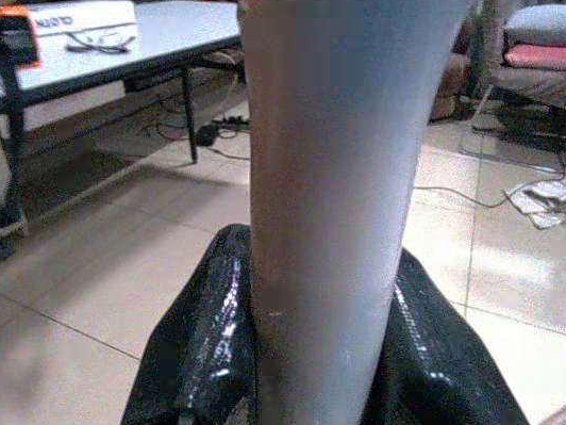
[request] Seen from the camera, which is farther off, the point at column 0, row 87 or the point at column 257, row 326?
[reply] the point at column 0, row 87
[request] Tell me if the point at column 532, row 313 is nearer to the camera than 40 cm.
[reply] no
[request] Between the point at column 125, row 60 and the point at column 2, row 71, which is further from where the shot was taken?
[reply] the point at column 125, row 60
